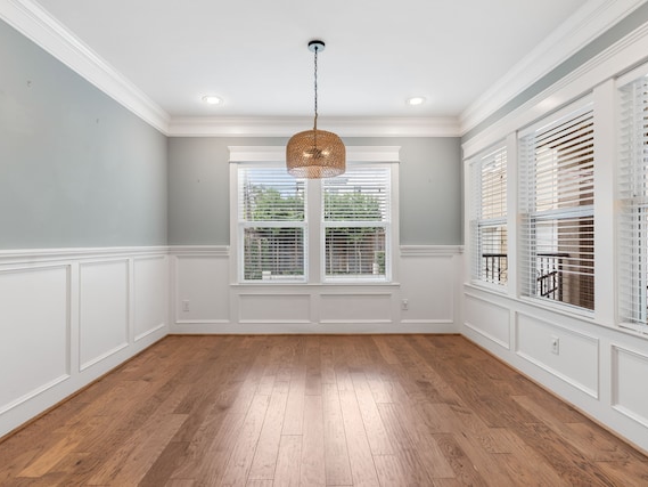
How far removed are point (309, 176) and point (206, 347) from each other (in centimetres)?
220

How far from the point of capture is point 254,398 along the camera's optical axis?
2.61 m

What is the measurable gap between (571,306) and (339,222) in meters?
2.49

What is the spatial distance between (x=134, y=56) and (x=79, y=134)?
77cm

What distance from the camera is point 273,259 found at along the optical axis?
4465mm

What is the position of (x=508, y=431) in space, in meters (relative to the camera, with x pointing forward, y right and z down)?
(2.18, 1.10, 1.12)

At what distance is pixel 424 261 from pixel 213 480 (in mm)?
3403

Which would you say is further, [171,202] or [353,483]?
[171,202]

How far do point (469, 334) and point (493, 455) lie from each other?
2.41 meters

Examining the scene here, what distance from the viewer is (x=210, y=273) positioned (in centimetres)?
439

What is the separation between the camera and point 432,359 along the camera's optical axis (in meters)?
3.51

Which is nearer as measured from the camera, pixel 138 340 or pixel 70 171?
pixel 70 171

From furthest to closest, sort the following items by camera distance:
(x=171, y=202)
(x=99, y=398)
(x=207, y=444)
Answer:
1. (x=171, y=202)
2. (x=99, y=398)
3. (x=207, y=444)

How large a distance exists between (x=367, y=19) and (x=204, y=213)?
2.86m

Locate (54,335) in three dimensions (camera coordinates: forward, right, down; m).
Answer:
(2.48, -1.87, 0.64)

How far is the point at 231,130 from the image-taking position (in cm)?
436

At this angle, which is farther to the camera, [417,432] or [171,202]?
[171,202]

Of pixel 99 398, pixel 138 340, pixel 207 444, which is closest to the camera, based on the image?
pixel 207 444

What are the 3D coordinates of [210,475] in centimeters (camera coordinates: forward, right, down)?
(175, -55, 112)

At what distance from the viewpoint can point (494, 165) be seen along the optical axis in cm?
382

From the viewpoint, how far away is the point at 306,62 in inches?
117

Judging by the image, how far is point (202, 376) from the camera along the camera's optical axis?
9.99ft

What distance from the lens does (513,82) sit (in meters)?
3.27
